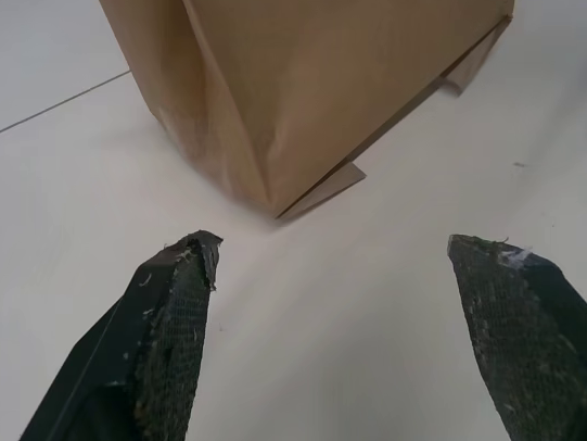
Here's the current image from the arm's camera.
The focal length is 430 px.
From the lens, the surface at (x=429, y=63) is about 23 cm away.
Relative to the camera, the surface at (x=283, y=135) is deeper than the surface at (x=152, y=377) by 12 cm.
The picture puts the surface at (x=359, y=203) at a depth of 21 cm.
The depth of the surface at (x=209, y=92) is 17 cm.
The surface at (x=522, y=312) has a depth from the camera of 7 cm.
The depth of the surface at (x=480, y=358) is 9 cm.
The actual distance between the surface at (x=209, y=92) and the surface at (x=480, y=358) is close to 14 cm.
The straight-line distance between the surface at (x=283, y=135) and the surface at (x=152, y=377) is 13 cm.
